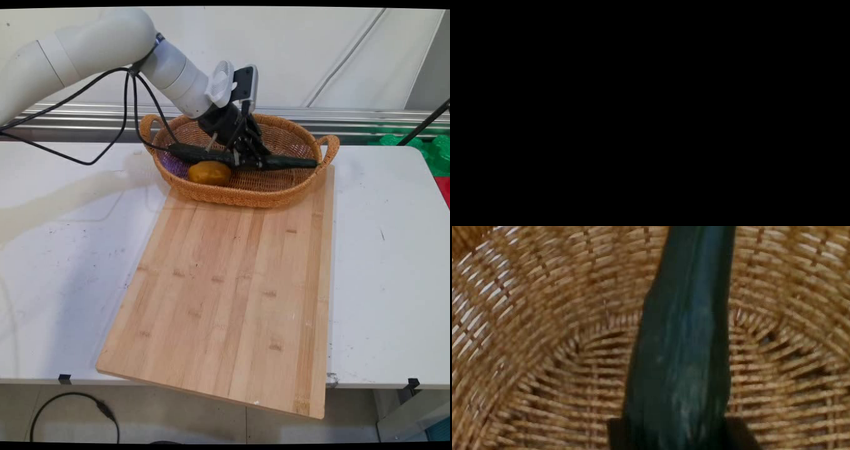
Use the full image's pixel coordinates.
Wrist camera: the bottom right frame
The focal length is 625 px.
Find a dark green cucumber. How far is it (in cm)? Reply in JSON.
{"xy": [686, 377], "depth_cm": 17.2}
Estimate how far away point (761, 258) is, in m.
0.25
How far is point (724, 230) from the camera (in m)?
0.19
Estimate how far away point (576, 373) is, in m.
0.27
